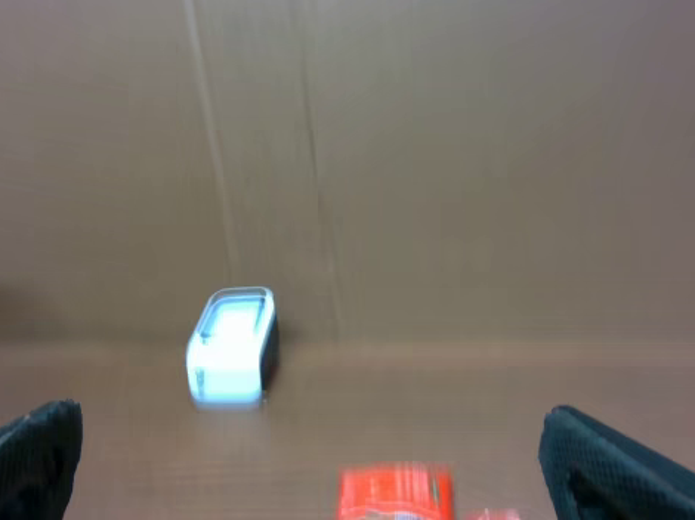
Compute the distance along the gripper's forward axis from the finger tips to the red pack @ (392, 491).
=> roughly 6.4 inches
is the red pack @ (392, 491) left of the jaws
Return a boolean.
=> false
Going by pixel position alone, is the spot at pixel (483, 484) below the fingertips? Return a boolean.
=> true
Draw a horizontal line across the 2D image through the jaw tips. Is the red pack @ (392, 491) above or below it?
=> below
